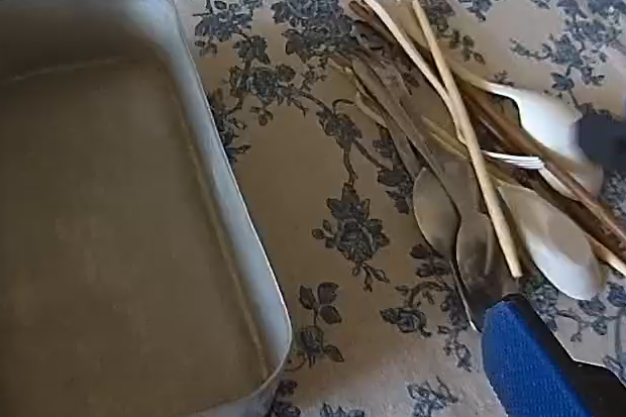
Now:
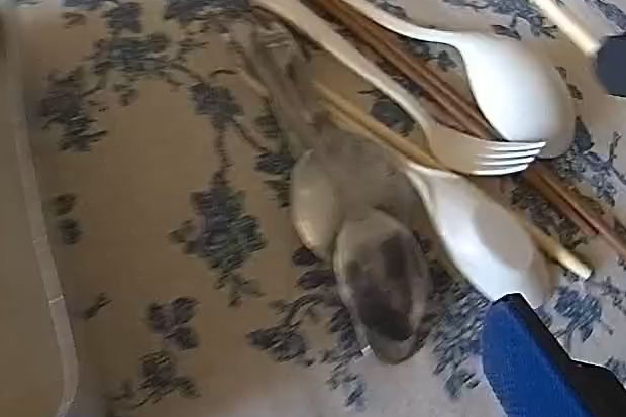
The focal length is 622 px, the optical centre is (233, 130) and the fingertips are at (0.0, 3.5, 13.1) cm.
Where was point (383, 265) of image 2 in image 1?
[478, 260]
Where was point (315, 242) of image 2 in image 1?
[433, 240]
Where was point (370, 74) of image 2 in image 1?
[459, 111]
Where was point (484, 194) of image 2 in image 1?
[554, 207]
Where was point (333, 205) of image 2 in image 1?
[448, 210]
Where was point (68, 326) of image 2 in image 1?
[276, 302]
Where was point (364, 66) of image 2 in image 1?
[455, 104]
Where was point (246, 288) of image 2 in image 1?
[376, 275]
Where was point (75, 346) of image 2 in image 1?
[286, 317]
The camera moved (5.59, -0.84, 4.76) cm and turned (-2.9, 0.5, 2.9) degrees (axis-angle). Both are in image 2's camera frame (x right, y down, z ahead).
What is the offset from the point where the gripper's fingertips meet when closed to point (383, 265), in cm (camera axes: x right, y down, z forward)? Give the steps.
Match in image 1: (478, 260)
Lens distortion: too large to triangulate
Depth by eye ≈ 20.0 cm
Right of the camera ≈ 5.0 cm
Down from the camera ≈ 4.5 cm
From the fingertips = (right, down, depth) - fingertips = (5.0, 4.5, 20.0) - (0.0, 3.5, 13.1) = (5.0, 1.0, 6.9) cm
Would closing now pinch that exact spot? no
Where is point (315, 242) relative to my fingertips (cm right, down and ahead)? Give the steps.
Match in image 1: (433, 240)
Lens distortion: too large to triangulate
Depth by eye ≈ 20.7 cm
Right of the camera = (x - centre x) × depth / focal length = (315 - 233) × 20.7 / 622 = 2.7 cm
Down from the camera = (y - centre y) × depth / focal length = (242 - 130) × 20.7 / 622 = 3.7 cm
From the fingertips = (right, down, depth) - fingertips = (2.7, 3.7, 20.7) - (0.0, 3.5, 13.1) = (2.7, 0.2, 7.6) cm
Would closing now pinch that exact spot? no
